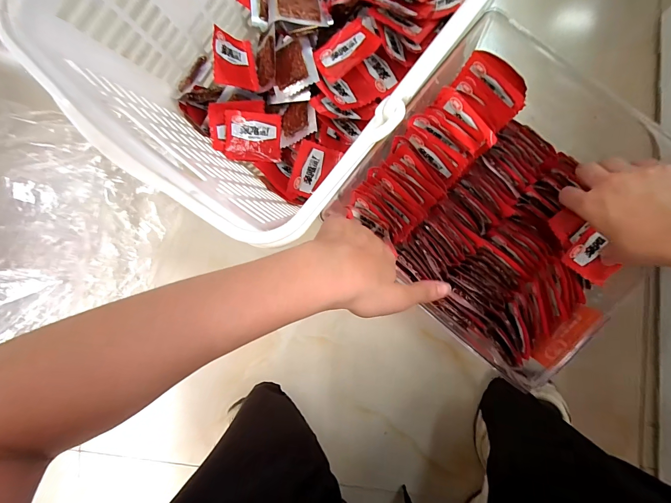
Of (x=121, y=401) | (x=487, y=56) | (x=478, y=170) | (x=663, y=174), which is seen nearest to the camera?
(x=121, y=401)

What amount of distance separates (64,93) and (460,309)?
0.422 m

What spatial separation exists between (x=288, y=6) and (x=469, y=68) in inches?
8.44

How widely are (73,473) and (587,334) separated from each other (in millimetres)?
729

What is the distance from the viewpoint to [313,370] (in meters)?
0.467

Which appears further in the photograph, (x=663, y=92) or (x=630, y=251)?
(x=663, y=92)

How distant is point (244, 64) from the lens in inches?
15.97

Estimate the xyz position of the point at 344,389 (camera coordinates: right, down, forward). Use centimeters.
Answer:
(1.3, 19.8, 46.5)

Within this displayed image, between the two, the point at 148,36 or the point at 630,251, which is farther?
the point at 148,36

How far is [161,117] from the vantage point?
35.3 centimetres

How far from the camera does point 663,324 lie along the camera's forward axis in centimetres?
40.3

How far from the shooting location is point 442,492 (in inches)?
17.50

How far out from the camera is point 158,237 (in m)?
0.477

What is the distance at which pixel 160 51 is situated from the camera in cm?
36.7

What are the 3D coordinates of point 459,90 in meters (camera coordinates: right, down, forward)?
(0.129, -0.169, 0.342)

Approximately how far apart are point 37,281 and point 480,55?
2.039ft

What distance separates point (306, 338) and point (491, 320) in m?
0.246

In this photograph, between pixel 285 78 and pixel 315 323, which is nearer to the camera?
pixel 285 78

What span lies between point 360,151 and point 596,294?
0.321 metres

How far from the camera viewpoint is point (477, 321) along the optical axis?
379 mm

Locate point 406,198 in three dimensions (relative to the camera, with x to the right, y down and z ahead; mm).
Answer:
(76, -57, 349)

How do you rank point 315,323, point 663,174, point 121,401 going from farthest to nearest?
point 315,323
point 663,174
point 121,401

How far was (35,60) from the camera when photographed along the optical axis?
0.251 metres
